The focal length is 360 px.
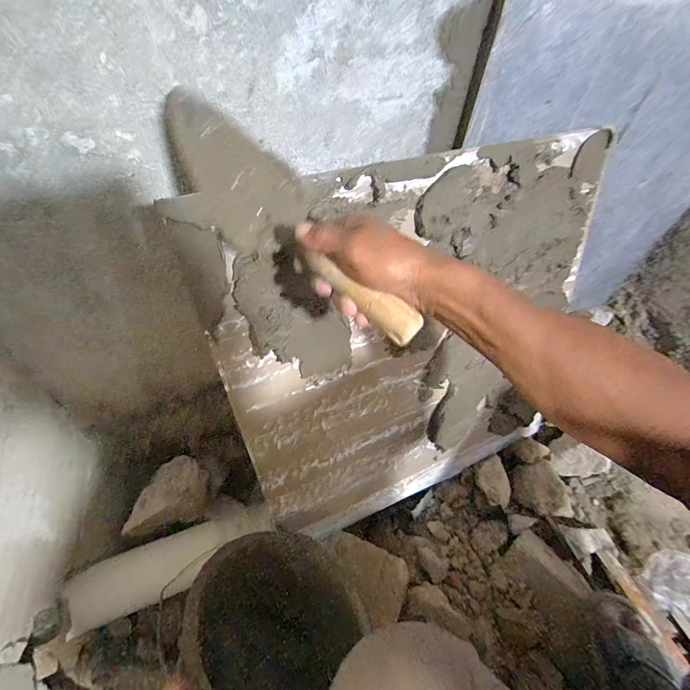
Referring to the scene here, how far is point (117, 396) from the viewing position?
0.615 metres

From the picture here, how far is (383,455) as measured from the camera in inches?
24.34

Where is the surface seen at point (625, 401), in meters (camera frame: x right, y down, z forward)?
(0.194, 0.039, 0.247)

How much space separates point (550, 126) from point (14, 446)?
2.691 feet

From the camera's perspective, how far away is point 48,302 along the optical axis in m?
0.444

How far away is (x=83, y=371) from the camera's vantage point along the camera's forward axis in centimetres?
54.7

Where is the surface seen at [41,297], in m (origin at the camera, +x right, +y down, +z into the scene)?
(-0.372, -0.058, 0.436)

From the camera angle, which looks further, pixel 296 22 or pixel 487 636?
pixel 487 636

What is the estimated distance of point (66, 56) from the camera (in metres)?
0.292

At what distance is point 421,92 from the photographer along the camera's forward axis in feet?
1.325

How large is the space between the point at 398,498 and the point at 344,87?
2.180 ft

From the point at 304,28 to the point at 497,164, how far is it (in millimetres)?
261

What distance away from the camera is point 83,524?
57.1 centimetres

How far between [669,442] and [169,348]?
0.601 metres

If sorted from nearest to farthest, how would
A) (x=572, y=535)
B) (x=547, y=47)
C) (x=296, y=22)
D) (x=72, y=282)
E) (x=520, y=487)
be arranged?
(x=296, y=22), (x=547, y=47), (x=72, y=282), (x=572, y=535), (x=520, y=487)

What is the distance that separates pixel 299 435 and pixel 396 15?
0.494 m

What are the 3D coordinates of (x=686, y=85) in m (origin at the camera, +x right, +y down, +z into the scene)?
(0.452, -0.343, 0.471)

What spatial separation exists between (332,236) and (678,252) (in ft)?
2.928

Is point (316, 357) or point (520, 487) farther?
point (520, 487)

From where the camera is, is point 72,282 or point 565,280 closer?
point 72,282

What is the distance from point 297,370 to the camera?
461mm

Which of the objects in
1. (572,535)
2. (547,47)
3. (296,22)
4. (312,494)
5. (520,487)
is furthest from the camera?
(520,487)

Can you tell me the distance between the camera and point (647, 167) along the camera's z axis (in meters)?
0.604
